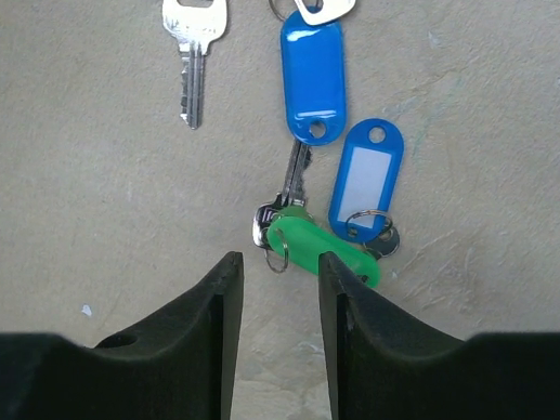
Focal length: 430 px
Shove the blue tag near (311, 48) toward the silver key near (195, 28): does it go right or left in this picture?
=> Left
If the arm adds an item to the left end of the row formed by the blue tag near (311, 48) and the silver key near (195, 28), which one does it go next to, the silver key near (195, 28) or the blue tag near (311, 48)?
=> The silver key
